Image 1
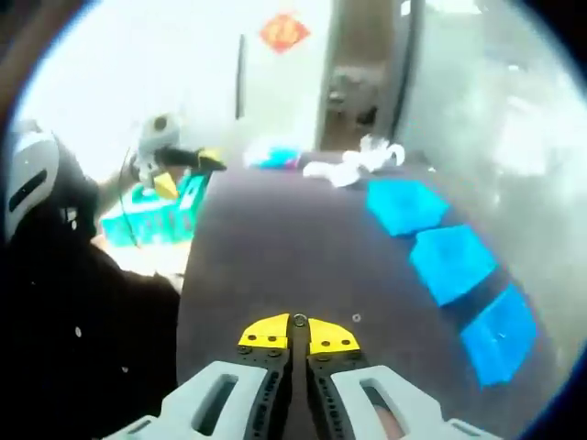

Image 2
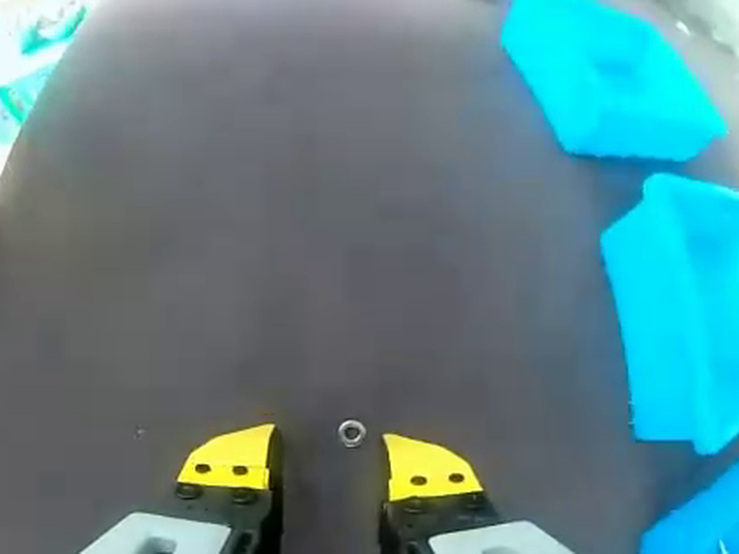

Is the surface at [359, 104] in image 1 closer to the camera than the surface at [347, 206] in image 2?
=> No
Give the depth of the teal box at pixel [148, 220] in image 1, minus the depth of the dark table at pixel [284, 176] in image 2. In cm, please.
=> 85.3 cm
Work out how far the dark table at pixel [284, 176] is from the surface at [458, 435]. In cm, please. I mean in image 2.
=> ~13.0 cm
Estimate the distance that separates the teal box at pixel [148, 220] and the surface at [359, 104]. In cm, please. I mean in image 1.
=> ~180.4 cm
